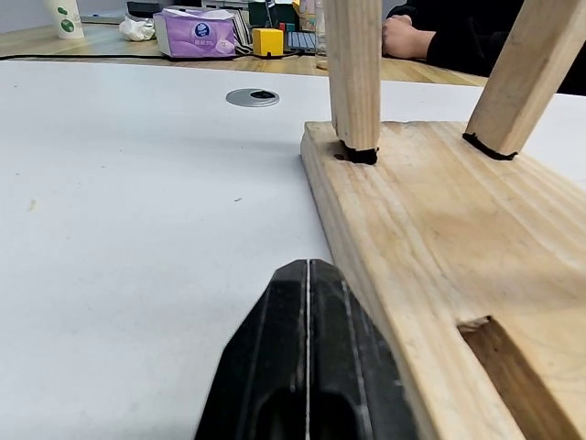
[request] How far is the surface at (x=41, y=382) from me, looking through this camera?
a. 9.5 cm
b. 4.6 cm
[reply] a
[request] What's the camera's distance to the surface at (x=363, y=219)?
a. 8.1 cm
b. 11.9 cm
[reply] b
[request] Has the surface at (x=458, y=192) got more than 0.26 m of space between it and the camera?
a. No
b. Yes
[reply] a
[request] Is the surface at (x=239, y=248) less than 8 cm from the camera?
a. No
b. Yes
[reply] a
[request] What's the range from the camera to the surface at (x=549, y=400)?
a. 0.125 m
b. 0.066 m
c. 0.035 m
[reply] b
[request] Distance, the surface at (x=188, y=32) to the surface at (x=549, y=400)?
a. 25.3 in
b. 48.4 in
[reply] a
